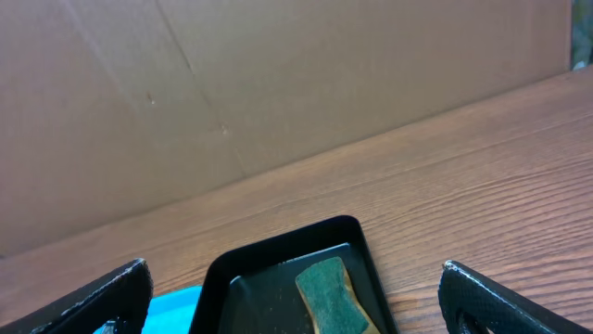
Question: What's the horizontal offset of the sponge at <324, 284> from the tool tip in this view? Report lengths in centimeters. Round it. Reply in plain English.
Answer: 3 cm to the right, approximately.

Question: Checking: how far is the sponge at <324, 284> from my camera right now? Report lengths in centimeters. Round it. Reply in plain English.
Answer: Somewhere near 28 cm.

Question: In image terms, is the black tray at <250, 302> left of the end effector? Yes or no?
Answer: yes

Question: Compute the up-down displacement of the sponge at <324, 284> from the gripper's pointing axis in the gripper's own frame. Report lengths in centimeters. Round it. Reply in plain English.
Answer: I'd say 15 cm down.

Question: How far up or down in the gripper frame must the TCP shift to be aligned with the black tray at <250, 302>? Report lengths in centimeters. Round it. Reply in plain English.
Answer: 21 cm down relative to the gripper axis.

